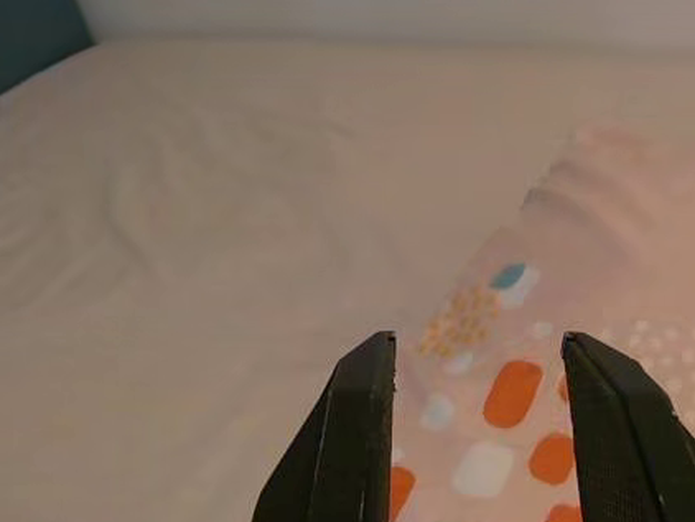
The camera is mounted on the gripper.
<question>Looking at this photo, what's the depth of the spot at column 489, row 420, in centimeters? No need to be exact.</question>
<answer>30 cm</answer>
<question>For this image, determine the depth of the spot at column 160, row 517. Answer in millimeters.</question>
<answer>447 mm</answer>
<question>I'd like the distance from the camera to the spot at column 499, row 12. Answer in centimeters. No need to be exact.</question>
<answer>91 cm</answer>
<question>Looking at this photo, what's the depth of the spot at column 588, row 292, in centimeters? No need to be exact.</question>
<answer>34 cm</answer>
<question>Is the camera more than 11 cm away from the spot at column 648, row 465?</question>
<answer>no</answer>
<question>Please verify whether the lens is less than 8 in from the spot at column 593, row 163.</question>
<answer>no</answer>
